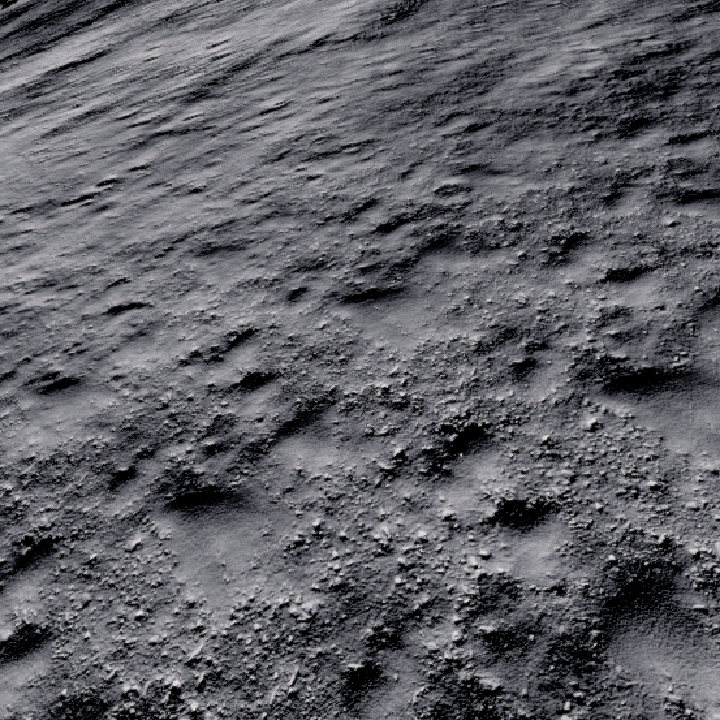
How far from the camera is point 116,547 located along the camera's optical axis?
17.0 feet

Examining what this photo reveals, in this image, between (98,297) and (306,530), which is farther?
(98,297)

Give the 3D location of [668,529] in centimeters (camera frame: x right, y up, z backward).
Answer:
(307, -169, -428)

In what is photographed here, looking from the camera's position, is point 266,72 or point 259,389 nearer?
point 259,389

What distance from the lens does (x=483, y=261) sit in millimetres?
7224

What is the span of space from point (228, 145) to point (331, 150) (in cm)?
405

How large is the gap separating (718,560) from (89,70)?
3913 cm

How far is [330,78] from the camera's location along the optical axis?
14.7 meters

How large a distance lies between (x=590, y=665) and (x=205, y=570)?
400 centimetres

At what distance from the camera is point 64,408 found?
689cm

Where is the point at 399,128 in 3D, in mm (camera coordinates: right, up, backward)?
(1005, 6095, -11085)

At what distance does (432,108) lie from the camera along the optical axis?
11.4 m

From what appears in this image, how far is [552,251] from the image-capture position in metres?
7.04

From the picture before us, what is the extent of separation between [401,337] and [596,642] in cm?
422

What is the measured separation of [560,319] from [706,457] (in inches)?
93.5

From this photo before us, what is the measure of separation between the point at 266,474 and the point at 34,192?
15422 mm

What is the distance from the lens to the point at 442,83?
1226 centimetres

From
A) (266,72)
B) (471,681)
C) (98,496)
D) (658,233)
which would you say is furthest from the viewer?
(266,72)

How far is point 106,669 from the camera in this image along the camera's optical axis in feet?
14.2

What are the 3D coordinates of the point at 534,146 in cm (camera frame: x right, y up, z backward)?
(372, 458, -916)

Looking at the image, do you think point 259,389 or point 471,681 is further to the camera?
point 259,389

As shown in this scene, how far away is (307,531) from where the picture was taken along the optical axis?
192 inches

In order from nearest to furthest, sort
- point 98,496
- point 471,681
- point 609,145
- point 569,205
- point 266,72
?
point 471,681 < point 98,496 < point 569,205 < point 609,145 < point 266,72
